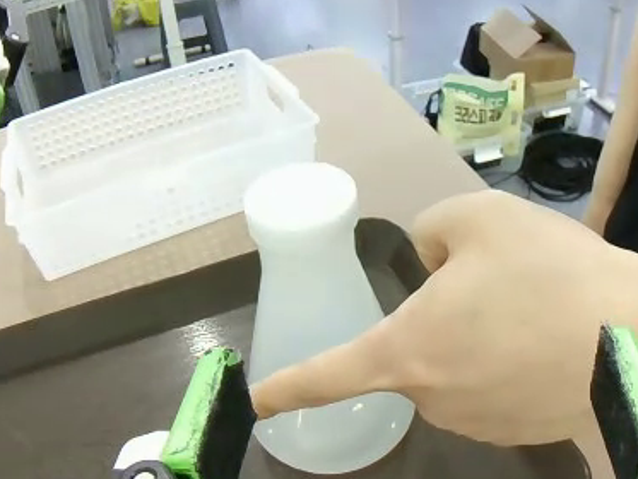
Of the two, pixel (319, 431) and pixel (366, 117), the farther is pixel (366, 117).
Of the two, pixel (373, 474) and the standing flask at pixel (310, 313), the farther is pixel (373, 474).
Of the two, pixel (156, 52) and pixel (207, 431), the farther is pixel (156, 52).
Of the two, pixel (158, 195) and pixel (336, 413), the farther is pixel (158, 195).
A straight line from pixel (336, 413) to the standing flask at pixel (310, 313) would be 63 mm long.
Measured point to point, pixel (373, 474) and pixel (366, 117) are 436 mm apart.
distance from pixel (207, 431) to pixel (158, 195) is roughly 450 mm
